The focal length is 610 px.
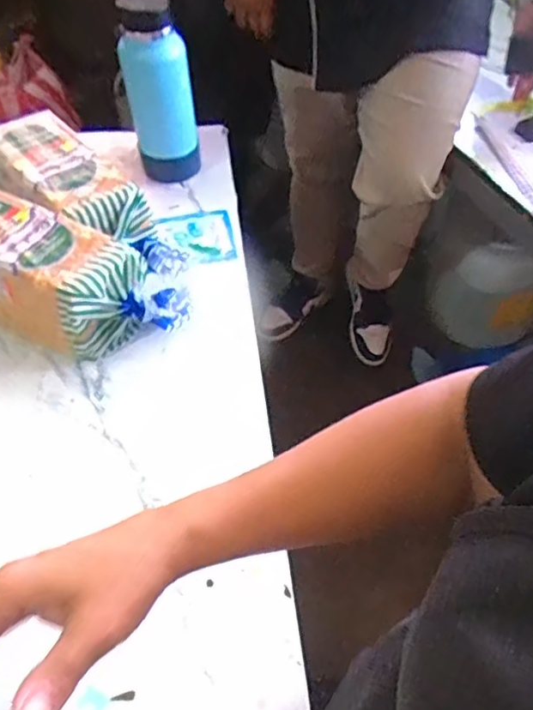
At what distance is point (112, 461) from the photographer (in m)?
0.70

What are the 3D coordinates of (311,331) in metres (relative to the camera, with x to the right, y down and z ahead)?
(0.125, -0.061, 1.646)

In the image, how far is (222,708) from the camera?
502 mm

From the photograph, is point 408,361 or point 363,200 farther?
point 408,361

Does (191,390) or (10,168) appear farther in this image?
(10,168)

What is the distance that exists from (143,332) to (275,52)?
0.72m

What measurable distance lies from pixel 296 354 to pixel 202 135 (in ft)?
2.64

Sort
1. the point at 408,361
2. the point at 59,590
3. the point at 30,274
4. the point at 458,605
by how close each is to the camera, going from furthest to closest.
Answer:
the point at 408,361 > the point at 30,274 > the point at 59,590 > the point at 458,605

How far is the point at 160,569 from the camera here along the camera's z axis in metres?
0.31

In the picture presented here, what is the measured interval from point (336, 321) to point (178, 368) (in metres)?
0.87

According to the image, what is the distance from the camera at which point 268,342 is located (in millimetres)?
1706

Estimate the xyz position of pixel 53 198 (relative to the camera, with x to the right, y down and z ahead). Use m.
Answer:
(-0.262, -0.191, 0.797)

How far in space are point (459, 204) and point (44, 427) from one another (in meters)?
0.82

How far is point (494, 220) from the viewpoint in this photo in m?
1.12

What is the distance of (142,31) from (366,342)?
0.84m

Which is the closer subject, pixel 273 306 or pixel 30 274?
pixel 30 274

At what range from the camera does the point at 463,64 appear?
100.7 centimetres

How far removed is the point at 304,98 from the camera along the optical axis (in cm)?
122.5

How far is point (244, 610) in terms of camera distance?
0.57 meters

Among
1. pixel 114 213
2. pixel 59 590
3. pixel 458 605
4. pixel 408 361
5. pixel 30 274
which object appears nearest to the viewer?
pixel 458 605

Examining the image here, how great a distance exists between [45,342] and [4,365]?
0.05m

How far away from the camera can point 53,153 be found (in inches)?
33.56

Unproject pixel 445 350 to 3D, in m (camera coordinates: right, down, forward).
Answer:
(0.463, -0.011, 1.543)
